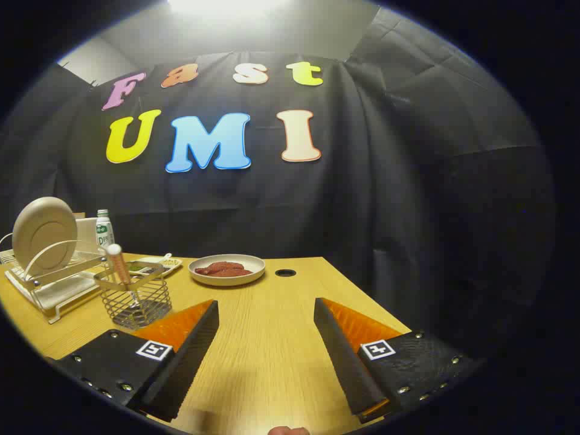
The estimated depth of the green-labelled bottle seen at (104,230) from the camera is 38 centimetres.
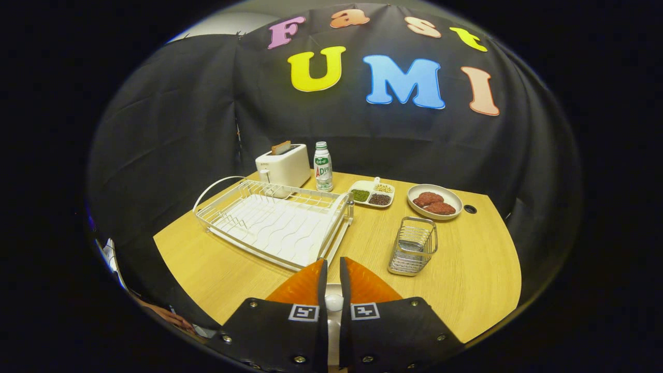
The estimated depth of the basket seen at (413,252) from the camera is 24 centimetres.
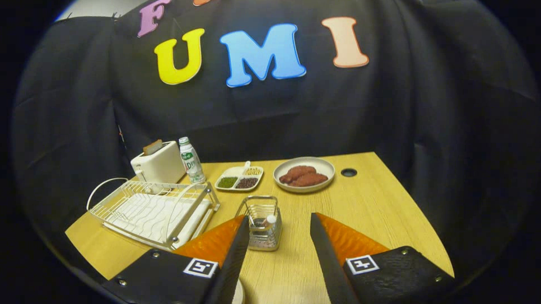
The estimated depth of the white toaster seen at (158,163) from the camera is 56 centimetres.
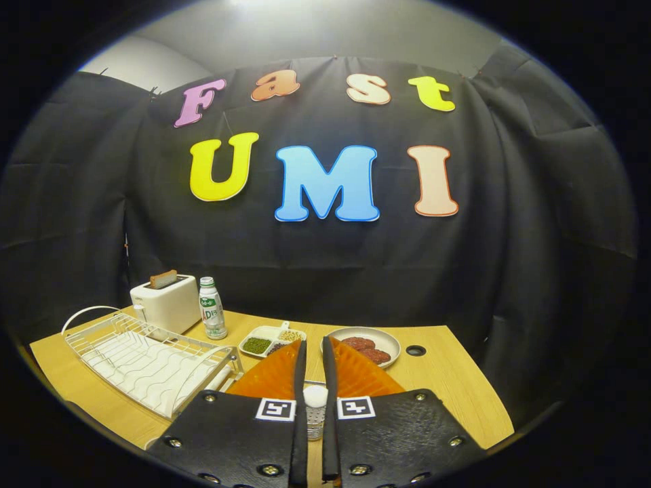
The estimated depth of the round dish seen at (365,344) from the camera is 51 centimetres.
